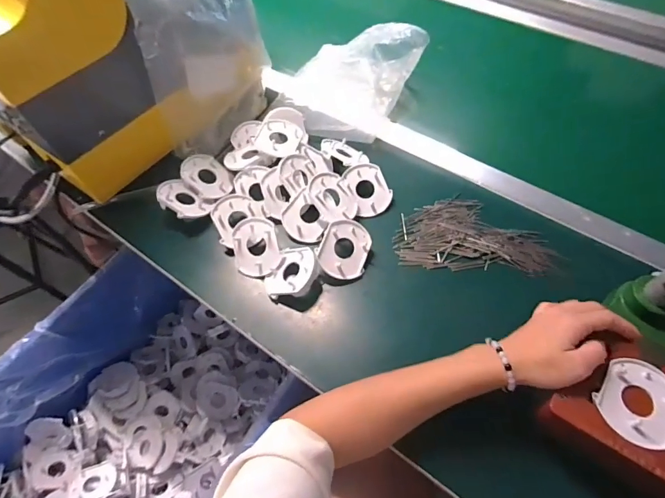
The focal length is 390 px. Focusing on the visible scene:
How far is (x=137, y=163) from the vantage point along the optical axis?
0.550 metres

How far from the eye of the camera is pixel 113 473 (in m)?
0.687

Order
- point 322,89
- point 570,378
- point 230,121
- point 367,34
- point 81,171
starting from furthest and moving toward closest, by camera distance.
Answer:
1. point 322,89
2. point 367,34
3. point 230,121
4. point 81,171
5. point 570,378

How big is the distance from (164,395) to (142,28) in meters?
0.635

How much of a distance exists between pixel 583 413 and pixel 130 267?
73.1cm

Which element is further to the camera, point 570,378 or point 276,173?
point 276,173

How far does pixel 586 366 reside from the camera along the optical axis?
316 millimetres

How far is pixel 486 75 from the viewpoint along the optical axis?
4.962 feet

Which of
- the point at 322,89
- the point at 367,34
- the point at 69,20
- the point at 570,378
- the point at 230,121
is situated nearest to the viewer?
the point at 570,378

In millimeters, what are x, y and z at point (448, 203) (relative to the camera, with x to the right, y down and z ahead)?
(156, -62, 523)

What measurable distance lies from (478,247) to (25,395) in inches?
28.33

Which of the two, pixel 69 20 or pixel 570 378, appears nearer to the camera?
pixel 570 378

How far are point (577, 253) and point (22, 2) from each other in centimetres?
65.9

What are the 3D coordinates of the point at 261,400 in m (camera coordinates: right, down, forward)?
(-0.119, 0.257, 0.674)

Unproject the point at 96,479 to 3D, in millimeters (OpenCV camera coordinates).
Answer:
(-402, 393, 686)

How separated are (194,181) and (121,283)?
1.091 feet

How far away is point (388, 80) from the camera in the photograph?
26.39 inches

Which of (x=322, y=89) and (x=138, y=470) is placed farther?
(x=322, y=89)

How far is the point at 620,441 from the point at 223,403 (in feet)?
2.023

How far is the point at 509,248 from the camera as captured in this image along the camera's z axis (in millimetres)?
480

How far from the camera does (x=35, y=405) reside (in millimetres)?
649

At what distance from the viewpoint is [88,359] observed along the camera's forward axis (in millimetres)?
730

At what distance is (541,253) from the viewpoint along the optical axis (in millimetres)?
469
